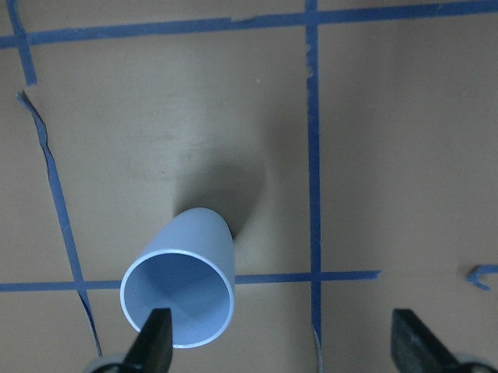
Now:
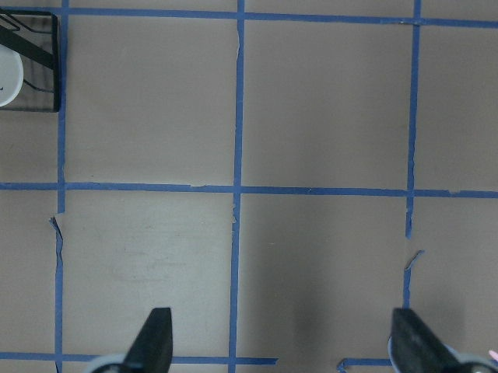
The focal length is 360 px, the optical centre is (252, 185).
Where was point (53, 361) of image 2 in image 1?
[74, 291]
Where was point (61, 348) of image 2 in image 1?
[82, 274]
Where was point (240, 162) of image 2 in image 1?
out of view
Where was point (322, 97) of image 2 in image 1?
out of view
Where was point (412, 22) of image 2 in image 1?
out of view
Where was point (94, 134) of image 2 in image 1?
out of view
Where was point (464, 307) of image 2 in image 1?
out of view
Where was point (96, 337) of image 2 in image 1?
[127, 256]
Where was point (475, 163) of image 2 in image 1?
out of view
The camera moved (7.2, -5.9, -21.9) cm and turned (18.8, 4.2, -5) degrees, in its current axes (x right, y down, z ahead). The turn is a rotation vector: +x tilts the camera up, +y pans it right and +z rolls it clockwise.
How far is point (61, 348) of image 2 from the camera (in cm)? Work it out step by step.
Match in image 1: (82, 274)
Lens distortion: small
With the camera's turn undone = (82, 274) rotated by (-18.8, -4.2, 5) degrees = (5, 403)
Parallax in x = 5 − 61 = -56 px
Pixels from centre = 5 − 252 = -247 px
Depth = (focal length × move right − pixels from centre × move ahead) ÷ parallax = (360 × 7.2 − (-247) × (-21.9)) ÷ (-56) = (2592 − 5409.3) ÷ (-56) = -2817.3 ÷ (-56) = 50.3 cm
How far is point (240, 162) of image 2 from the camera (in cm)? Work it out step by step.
Match in image 1: out of view, so can't triangulate
Depth by eye ≈ 49.6 cm
